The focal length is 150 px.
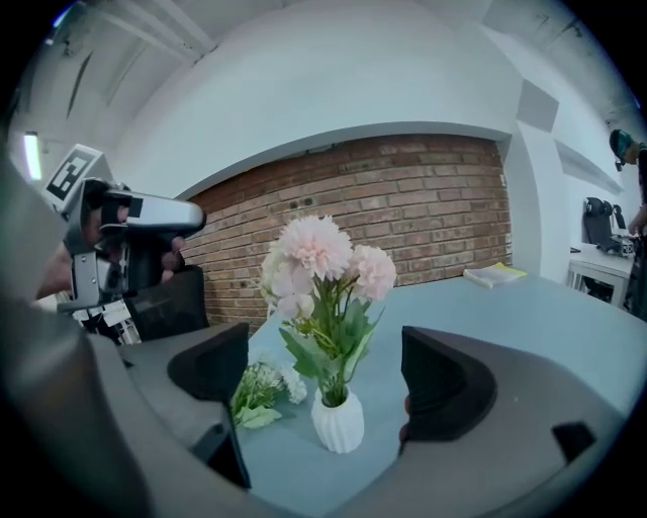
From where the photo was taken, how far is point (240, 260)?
791mm

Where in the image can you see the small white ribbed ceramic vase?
(339,420)

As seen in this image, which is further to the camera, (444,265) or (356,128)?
(444,265)

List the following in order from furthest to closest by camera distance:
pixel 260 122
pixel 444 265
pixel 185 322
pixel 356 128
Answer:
pixel 185 322
pixel 444 265
pixel 260 122
pixel 356 128

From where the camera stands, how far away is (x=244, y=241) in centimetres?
76.8

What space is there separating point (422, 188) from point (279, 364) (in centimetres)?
78.2

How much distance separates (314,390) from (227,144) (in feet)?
3.093

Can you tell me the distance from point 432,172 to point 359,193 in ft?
1.155

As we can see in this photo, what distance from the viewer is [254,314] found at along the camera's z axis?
2.713ft

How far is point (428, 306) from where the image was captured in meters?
0.436

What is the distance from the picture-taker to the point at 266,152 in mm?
548

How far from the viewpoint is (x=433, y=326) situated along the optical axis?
1.105ft

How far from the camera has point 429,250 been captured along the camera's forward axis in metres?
0.597

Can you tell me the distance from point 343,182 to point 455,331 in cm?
65.8

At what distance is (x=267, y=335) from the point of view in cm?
44.5

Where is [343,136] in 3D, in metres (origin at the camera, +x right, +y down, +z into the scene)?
(0.088, -0.472, 0.517)

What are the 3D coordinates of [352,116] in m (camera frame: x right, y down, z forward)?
(0.117, -0.515, 0.452)

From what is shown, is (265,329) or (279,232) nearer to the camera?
(265,329)

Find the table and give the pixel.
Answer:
(293, 450)
